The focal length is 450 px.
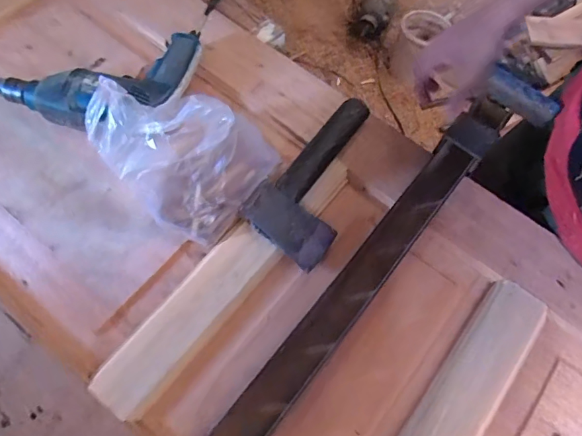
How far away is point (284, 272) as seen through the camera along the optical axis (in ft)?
1.859

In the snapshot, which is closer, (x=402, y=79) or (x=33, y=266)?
(x=33, y=266)

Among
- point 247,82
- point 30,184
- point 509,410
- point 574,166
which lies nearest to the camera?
point 574,166

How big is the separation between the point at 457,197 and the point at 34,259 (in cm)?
55.1

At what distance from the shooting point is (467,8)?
86.77 inches

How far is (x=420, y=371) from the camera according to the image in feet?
1.745

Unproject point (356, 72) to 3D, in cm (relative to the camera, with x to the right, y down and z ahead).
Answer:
(27.4, -60.0, 189.1)

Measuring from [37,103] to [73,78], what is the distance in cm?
5.6

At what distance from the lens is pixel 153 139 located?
483 millimetres

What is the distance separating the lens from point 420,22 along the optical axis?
1.856 m

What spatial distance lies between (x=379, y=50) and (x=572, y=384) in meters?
1.691

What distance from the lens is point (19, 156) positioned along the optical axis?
24.75 inches

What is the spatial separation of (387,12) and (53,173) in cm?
156.6

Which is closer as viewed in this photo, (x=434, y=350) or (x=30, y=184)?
(x=434, y=350)

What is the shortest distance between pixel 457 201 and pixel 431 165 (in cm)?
6.3

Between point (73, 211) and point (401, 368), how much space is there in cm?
46.1

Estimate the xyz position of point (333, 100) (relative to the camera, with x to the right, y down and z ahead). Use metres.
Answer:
(0.062, -0.170, 0.659)

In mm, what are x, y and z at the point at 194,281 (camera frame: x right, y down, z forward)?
(-118, 78, 556)

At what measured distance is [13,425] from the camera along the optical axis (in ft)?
1.569

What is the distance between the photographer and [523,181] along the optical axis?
2.522ft

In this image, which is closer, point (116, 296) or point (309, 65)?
point (116, 296)

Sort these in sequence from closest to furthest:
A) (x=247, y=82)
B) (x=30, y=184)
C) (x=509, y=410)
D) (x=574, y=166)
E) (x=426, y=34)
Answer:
1. (x=574, y=166)
2. (x=509, y=410)
3. (x=30, y=184)
4. (x=247, y=82)
5. (x=426, y=34)

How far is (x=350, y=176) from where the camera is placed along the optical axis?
62.4 centimetres
